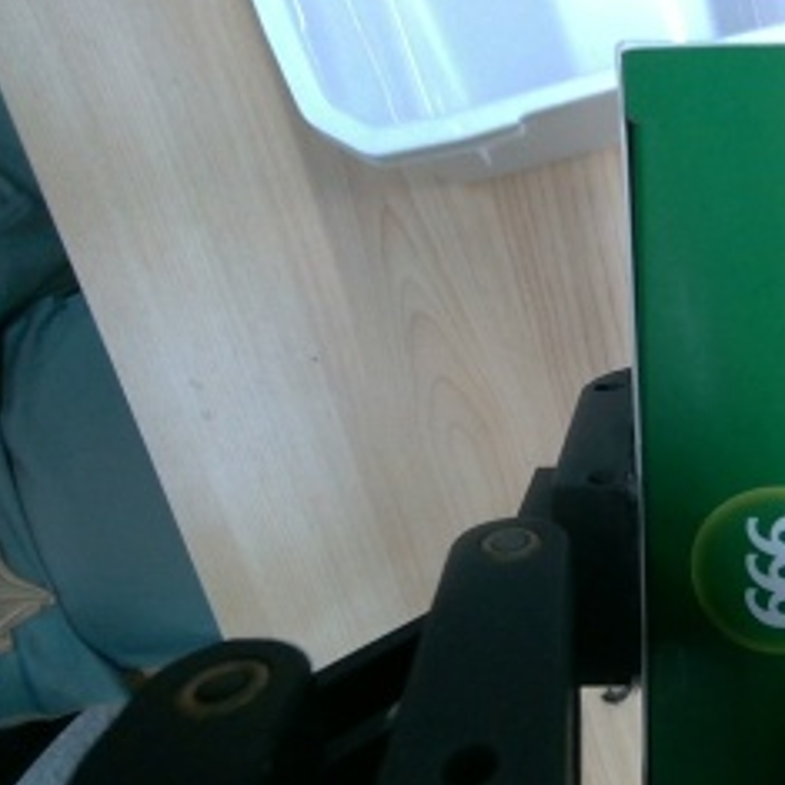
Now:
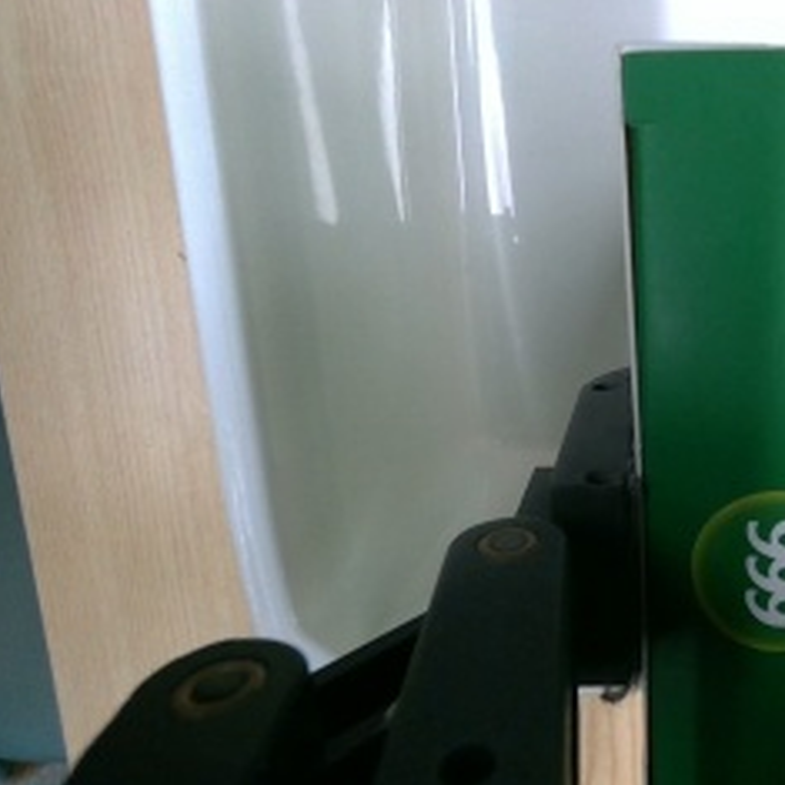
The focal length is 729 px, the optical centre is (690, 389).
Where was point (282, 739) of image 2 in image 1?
on the gripper
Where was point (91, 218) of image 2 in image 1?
[98, 64]
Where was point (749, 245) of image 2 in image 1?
moved
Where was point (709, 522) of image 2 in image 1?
moved
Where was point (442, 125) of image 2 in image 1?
out of view
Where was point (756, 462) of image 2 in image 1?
moved
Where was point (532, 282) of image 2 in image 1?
[456, 34]
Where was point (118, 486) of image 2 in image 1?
[169, 285]
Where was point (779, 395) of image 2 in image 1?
moved
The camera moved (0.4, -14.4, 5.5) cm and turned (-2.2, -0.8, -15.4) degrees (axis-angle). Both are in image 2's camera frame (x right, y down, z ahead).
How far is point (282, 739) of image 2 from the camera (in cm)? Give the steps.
In image 1: it moves with the camera, so can't triangulate
Depth by eye ≈ 5.3 cm
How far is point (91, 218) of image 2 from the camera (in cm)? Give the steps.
In image 1: (98, 64)
Lens distortion: small
Corrected for the turn = (98, 64) rotated by (2.2, 0.8, 15.4) degrees = (214, -114)
Parallax in y = -114 − 218 = -332 px
Pixels from centre = -114 − 389 = -503 px
Depth = (focal length × move down − pixels from centre × move ahead) ÷ parallax = (729 × (-14.4) − (-503) × 5.5) ÷ (-332) = (-10497.6 − (-2766.5)) ÷ (-332) = -7731.1 ÷ (-332) = 23.3 cm
